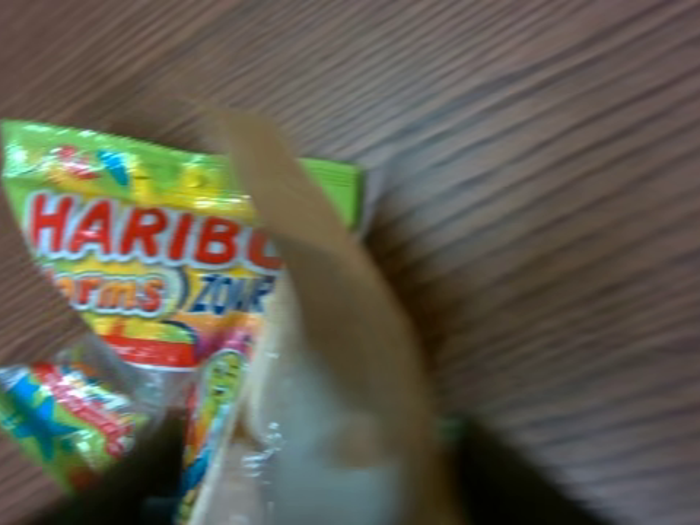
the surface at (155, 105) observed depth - 22 centimeters
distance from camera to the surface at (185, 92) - 22 centimeters
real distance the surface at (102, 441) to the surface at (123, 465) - 15 centimeters
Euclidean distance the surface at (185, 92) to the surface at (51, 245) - 9 centimeters
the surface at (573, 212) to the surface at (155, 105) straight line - 19 centimeters
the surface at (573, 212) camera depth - 18 centimeters
